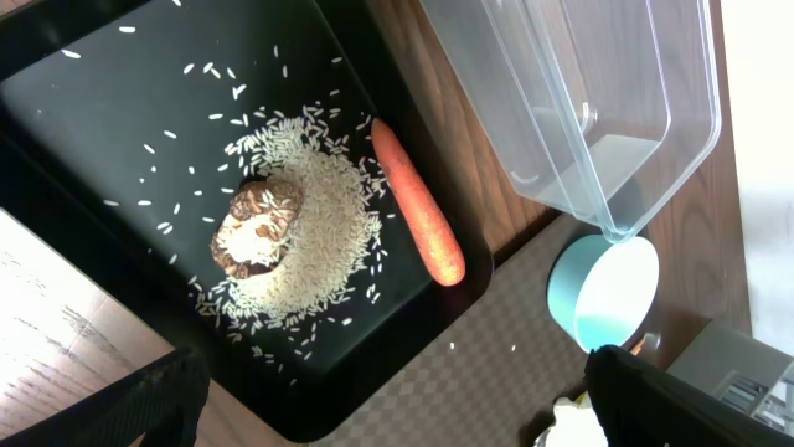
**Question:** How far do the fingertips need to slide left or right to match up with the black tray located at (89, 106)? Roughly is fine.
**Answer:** Approximately 15 cm left.

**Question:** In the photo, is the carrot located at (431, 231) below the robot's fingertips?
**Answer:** No.

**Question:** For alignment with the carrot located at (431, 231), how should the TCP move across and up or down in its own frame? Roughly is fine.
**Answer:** It's 2 cm right and 6 cm down in the gripper's frame.

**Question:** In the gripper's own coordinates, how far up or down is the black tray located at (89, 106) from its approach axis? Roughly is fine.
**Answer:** It's 4 cm up in the gripper's frame.

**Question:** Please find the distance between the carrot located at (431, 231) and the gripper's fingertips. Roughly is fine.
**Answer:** About 19 cm.

